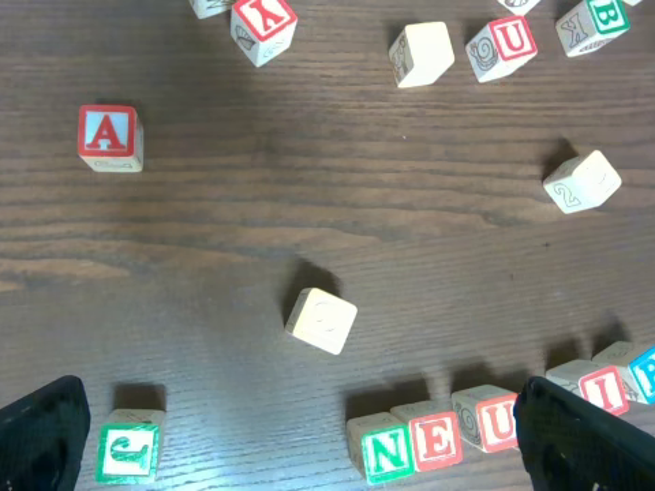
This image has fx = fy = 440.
Ranking the objects by how close they appear to the image's bottom edge, closest first, does the plain-faced cube at pixel (x=584, y=182) rank above the plain cube at pixel (x=420, y=53)? Answer in JSON.
=> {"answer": "yes"}
Does a push to the left in the image carry the plain cube at pixel (x=420, y=53) away from or toward the plain-faced cube at pixel (x=584, y=182)? Answer in JSON.
=> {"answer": "away from"}
In 'from the camera, the plain-faced cube at pixel (x=584, y=182) is on the ___ of the plain cube at pixel (x=420, y=53)', which option is incorrect, right or left? Answer in JSON.
=> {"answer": "left"}
If the photo were flipped upside down, which of the plain cube at pixel (x=420, y=53) or the plain-faced cube at pixel (x=584, y=182) would end up nearer the top edge? Answer in JSON.
=> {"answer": "the plain-faced cube"}
